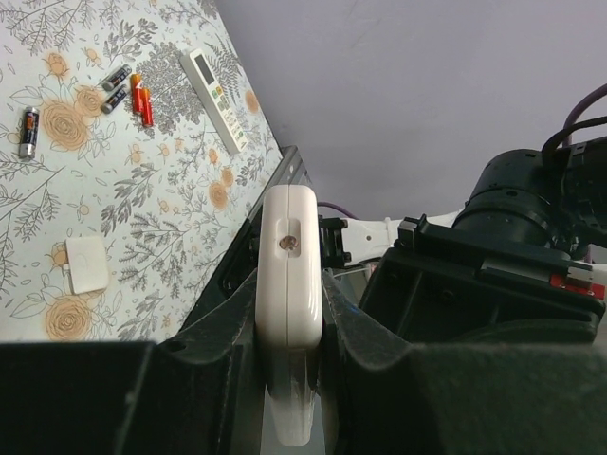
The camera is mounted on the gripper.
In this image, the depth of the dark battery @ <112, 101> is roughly 37.2 centimetres.
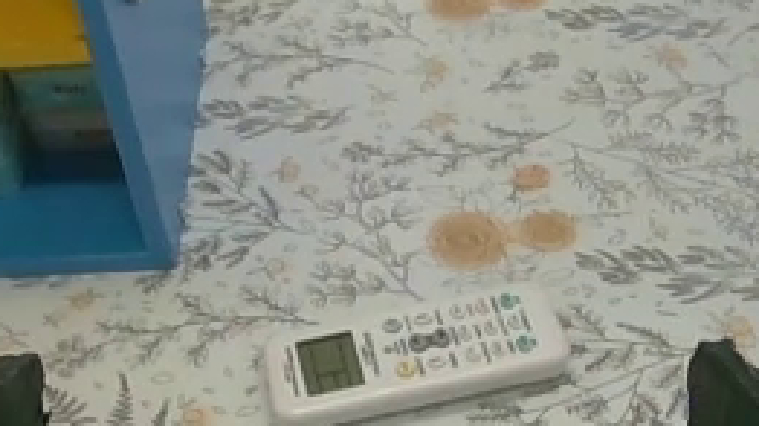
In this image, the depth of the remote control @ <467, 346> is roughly 49.8 centimetres.
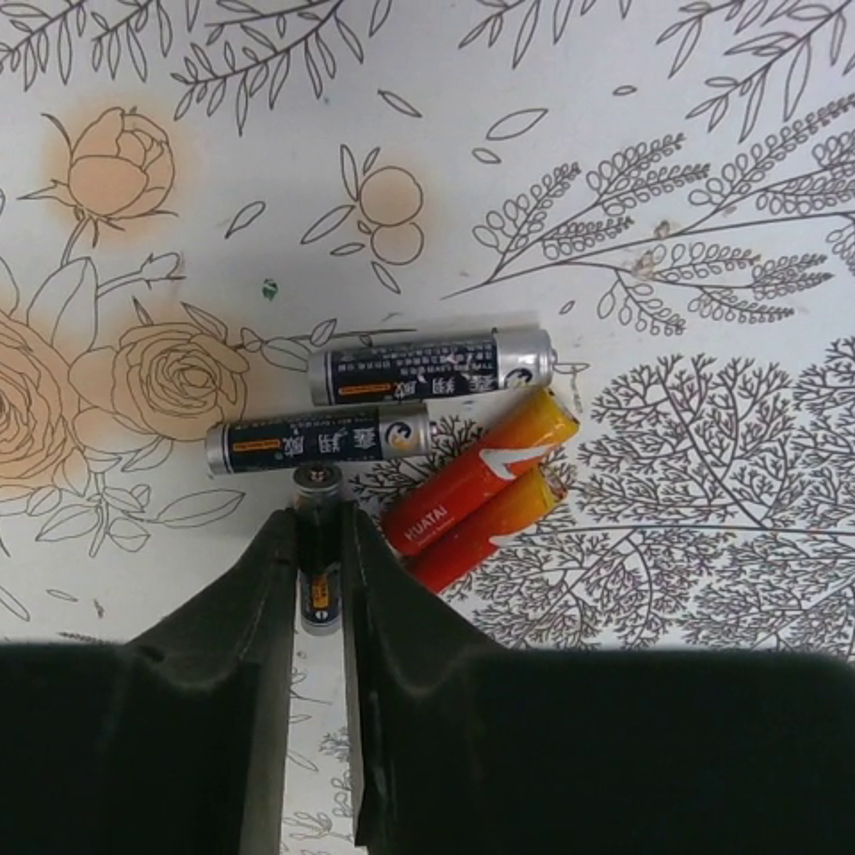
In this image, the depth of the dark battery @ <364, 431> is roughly 12.9 centimetres.
